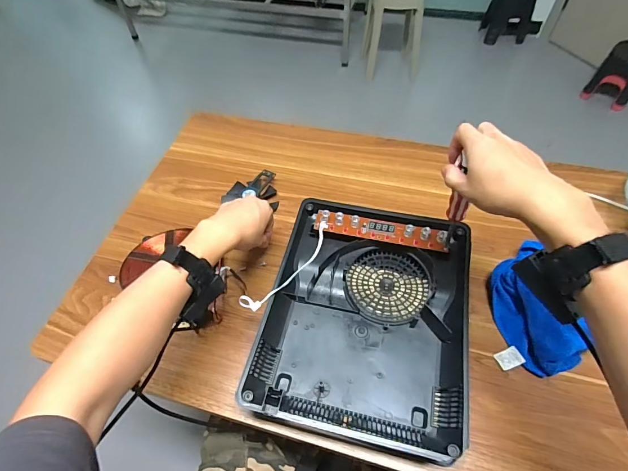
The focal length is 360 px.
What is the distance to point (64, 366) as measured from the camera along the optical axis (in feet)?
1.031

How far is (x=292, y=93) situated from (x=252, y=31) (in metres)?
0.484

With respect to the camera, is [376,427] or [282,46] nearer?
[376,427]

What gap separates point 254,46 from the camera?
8.319ft

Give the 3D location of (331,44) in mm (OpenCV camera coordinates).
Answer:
(102, -1181, 2324)

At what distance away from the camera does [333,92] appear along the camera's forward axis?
2.501 metres

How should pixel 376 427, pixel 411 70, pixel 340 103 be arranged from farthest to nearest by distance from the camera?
pixel 340 103
pixel 411 70
pixel 376 427

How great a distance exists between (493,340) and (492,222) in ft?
0.732

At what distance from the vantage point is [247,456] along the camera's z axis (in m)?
0.597

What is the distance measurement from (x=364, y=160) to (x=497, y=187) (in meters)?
0.437

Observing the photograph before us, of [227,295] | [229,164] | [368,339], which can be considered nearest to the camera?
[368,339]

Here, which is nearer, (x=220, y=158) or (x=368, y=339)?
(x=368, y=339)

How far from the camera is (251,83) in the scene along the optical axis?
2.575m

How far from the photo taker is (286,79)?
2501mm

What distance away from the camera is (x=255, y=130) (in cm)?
82.3

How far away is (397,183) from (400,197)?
0.155 ft

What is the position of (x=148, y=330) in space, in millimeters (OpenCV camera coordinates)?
(-168, 96, 361)

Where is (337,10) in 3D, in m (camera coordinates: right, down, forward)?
(0.134, -1.300, 2.183)

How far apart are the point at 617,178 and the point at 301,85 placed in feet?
6.912

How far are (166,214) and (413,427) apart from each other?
1.832 ft

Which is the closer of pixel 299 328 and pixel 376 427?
pixel 376 427

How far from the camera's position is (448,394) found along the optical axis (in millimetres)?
475

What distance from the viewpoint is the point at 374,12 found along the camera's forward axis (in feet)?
6.786
